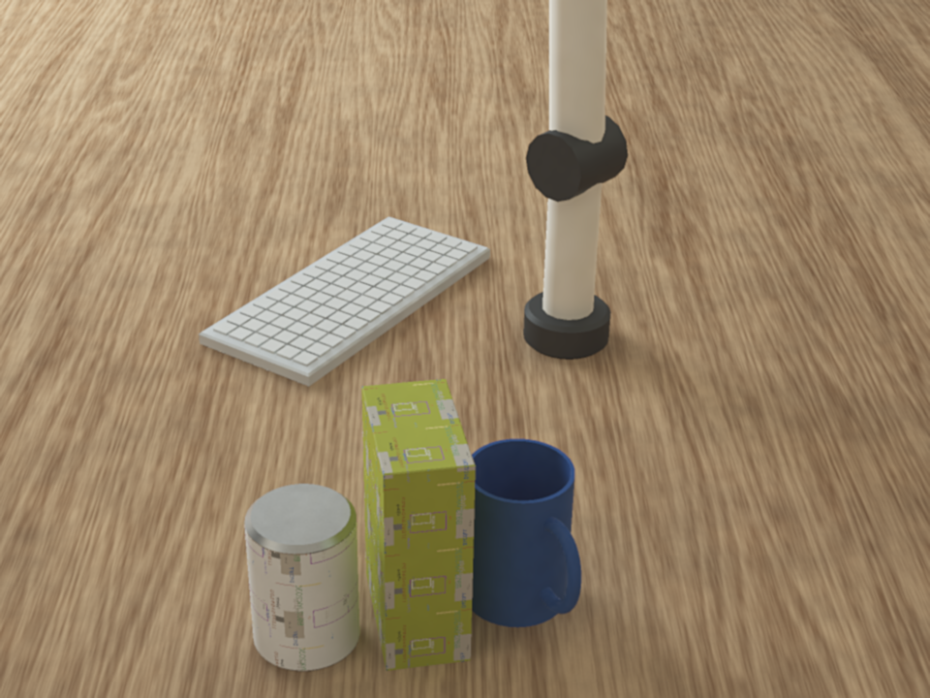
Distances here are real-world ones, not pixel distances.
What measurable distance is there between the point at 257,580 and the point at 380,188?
0.774 meters

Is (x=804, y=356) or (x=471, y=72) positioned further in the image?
(x=471, y=72)

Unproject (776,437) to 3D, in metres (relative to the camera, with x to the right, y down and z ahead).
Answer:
(0.266, 0.076, 1.244)

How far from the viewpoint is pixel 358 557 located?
1098 mm

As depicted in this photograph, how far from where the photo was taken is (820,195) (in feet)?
5.457

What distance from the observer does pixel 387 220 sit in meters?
1.558

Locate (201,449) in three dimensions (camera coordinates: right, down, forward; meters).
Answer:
(-0.220, 0.084, 1.216)

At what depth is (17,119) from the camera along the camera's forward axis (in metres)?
1.815

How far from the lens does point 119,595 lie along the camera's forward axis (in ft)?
3.468

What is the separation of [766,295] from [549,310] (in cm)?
25.2

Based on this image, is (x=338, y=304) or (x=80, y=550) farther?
(x=338, y=304)

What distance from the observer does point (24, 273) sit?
4.829 feet

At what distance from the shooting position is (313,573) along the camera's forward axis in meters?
0.946

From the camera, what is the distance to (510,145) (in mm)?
1770

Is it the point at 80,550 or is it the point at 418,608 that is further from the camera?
the point at 80,550

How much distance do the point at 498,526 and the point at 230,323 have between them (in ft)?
1.537

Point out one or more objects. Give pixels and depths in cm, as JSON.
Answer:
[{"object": "can", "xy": [303, 576], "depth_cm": 94.5}, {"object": "mug", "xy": [523, 533], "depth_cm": 99.1}]

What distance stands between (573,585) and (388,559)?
0.426 feet
